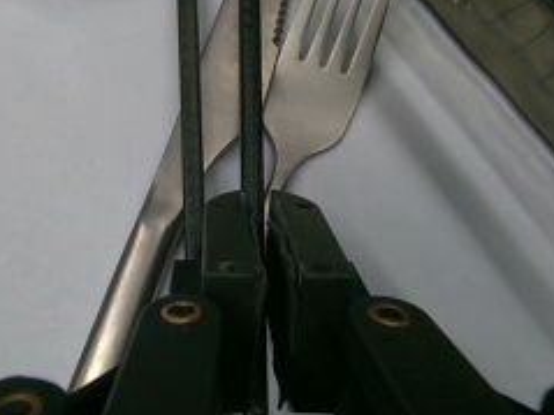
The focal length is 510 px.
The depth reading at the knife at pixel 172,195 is 0.122 m.
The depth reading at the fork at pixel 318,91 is 0.134 m.
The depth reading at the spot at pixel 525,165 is 0.135 m.
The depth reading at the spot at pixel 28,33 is 0.137 m.
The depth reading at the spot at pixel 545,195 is 0.133 m.
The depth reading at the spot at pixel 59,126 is 0.130 m.
